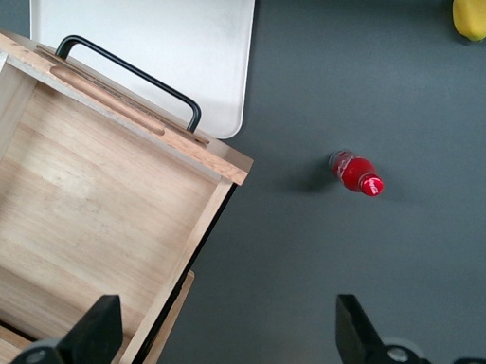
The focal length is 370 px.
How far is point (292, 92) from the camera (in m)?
0.613
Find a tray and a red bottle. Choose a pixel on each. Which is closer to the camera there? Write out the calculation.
Tray: pixel (179, 24), depth ≈ 60.8 cm
Red bottle: pixel (353, 170), depth ≈ 50.7 cm
Comparison: 50.7 < 60.8
Closer: red bottle
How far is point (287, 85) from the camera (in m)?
0.612
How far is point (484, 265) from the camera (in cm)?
64.7
